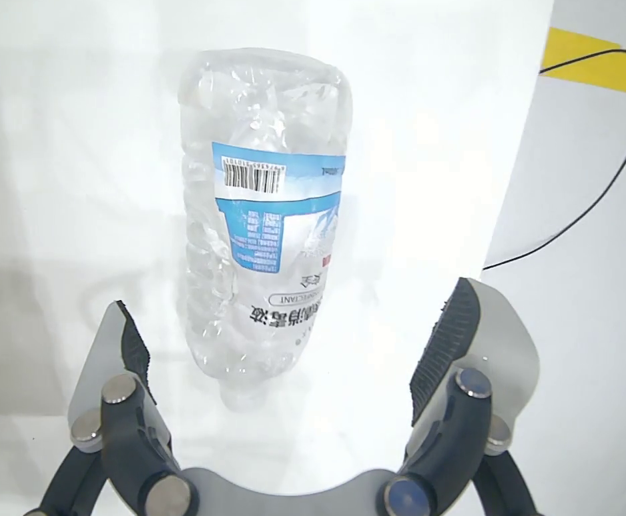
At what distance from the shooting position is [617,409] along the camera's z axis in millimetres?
1196

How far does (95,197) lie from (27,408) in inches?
6.66

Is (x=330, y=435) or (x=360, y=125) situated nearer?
(x=360, y=125)

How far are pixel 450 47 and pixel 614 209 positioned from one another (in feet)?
3.38

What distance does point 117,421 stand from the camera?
0.220 ft

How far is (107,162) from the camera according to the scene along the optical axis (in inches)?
6.38

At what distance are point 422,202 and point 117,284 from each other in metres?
0.19

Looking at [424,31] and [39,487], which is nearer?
[424,31]

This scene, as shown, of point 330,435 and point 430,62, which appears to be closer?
point 430,62

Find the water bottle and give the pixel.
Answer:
(262, 238)

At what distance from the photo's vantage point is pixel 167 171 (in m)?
0.17

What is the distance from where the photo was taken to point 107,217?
17.2cm

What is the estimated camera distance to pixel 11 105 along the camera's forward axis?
0.480 ft

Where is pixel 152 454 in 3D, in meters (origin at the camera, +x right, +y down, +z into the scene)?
(-0.032, 0.040, 0.062)

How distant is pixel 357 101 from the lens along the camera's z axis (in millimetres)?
168

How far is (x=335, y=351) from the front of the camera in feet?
0.73

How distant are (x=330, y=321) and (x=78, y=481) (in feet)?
0.52

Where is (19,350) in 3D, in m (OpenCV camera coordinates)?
(-0.190, 0.060, 0.194)
